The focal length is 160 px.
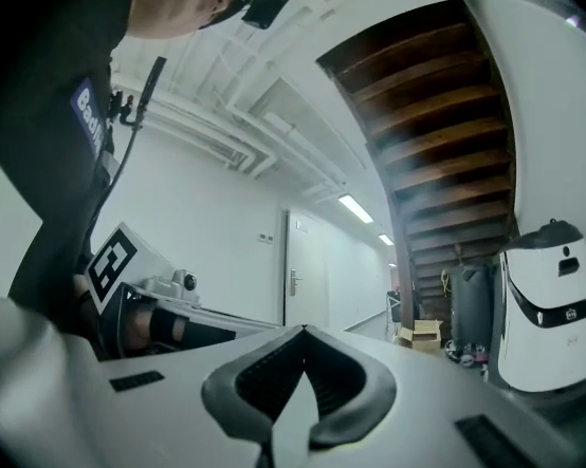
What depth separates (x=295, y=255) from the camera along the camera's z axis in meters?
2.112

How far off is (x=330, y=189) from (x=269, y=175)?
3.199 feet

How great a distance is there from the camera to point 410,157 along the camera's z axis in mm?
1117

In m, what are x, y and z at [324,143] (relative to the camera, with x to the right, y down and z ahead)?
(0.360, -1.107, 1.787)

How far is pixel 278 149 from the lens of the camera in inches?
70.00

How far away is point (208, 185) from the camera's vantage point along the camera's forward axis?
1.546 m

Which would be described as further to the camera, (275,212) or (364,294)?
(364,294)

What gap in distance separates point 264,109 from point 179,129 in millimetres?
847

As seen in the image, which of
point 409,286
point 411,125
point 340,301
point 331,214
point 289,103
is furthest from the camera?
point 331,214

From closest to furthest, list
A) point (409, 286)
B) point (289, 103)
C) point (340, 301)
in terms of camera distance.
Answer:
point (289, 103) → point (409, 286) → point (340, 301)

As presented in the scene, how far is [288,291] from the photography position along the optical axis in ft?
6.182

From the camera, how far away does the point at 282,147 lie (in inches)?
69.42

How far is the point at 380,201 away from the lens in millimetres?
2876

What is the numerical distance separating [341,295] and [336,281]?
0.962ft

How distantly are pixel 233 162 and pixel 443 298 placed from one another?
3.637 meters

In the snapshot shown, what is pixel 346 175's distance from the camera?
2035 mm

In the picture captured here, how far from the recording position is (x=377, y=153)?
122.1 cm

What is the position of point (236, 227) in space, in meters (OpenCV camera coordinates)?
(-0.601, -0.072, 1.666)

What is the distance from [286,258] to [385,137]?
1682 millimetres

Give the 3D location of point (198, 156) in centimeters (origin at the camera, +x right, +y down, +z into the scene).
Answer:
(-100.9, -82.9, 151.4)

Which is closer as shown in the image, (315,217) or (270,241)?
(270,241)

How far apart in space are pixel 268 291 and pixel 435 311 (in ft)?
9.013
